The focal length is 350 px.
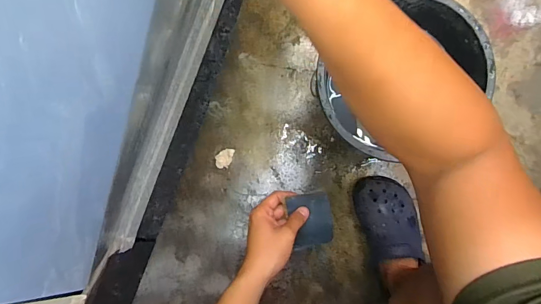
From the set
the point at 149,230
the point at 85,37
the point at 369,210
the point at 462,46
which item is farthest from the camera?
the point at 369,210

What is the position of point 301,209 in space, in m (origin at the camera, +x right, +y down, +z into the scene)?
(0.050, 0.092, 0.546)

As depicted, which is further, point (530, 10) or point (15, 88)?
point (530, 10)

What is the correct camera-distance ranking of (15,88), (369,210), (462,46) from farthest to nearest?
(369,210), (462,46), (15,88)

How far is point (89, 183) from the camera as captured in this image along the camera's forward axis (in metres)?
0.241

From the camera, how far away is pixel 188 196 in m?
0.805

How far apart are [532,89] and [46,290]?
0.900m

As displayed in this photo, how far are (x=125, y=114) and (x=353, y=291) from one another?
26.26 inches

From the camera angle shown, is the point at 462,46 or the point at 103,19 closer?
the point at 103,19

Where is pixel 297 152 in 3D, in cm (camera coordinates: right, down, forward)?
(6.2, 0.1, 78.2)

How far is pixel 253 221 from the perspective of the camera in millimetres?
522

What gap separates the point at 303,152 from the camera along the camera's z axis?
781 millimetres

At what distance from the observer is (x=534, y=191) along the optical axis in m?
0.278

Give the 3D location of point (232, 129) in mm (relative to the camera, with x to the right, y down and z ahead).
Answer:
(-88, -52, 802)

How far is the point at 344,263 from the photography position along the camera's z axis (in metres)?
0.764

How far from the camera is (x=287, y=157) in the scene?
78.5cm

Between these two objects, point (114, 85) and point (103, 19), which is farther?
point (114, 85)

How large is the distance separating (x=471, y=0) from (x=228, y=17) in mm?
629

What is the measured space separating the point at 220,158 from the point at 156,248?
0.906 feet

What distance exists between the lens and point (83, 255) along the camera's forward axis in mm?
272

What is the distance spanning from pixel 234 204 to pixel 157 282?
0.873 ft

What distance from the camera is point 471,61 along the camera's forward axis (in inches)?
21.63

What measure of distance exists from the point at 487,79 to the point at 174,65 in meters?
0.471
